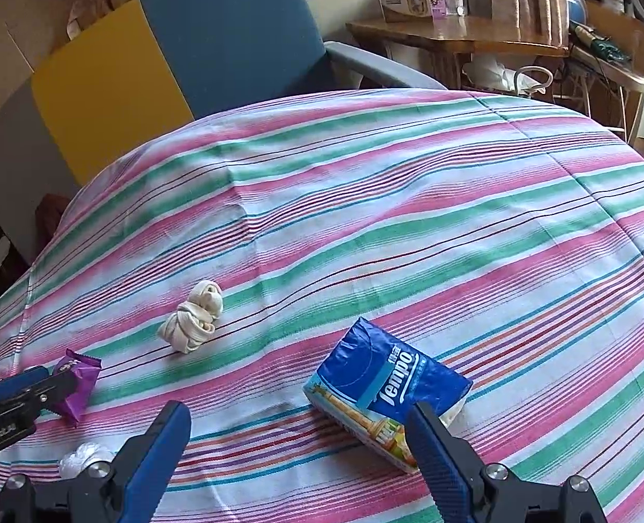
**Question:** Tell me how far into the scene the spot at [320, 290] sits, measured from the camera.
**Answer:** 22 centimetres

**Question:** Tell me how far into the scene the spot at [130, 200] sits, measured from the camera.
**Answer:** 31 centimetres

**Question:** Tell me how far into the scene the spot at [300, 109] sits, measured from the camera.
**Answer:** 35 centimetres

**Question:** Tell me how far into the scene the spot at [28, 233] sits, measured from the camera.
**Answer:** 71 centimetres

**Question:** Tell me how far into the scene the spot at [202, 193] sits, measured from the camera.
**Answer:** 30 centimetres

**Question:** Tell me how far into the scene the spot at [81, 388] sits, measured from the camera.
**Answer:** 19 centimetres

